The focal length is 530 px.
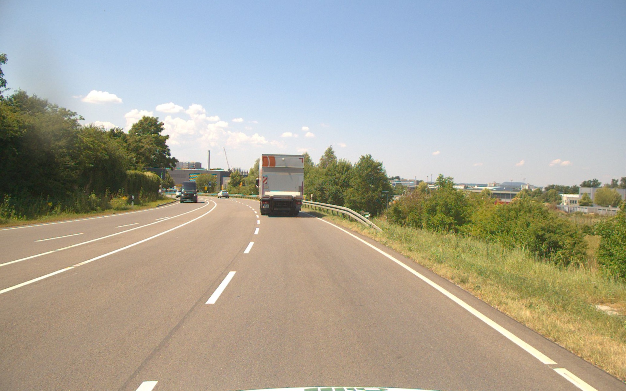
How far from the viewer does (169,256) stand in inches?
497

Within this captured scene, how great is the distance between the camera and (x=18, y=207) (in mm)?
27212

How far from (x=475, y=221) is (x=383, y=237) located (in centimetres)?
2221

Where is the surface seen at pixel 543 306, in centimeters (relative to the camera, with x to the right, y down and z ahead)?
(313, 151, 730)

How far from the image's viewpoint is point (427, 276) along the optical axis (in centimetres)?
1004

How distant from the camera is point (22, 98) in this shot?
36775 millimetres

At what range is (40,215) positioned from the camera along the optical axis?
28.3 m

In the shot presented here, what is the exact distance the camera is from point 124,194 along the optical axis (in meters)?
50.2

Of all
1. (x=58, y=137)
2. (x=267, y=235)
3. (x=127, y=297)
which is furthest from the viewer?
(x=58, y=137)

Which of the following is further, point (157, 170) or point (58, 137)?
point (157, 170)

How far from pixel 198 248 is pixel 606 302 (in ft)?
32.9

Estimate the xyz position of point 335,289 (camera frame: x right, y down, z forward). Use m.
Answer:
(0.28, 1.50, 8.55)

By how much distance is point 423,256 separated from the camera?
1212cm

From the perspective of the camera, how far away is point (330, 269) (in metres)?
10.8

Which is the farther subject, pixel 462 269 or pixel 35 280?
pixel 462 269

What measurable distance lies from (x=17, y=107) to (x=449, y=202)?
31433 millimetres

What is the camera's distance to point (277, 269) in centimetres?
1064

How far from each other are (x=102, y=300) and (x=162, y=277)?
6.90ft

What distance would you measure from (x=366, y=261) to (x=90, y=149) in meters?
32.8

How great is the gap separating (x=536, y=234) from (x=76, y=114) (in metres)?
32.0

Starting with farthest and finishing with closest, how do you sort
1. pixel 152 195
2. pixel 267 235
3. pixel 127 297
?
pixel 152 195 > pixel 267 235 > pixel 127 297

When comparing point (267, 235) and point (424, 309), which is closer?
point (424, 309)

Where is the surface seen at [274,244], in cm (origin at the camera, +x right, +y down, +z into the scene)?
(-131, 149, 1573)
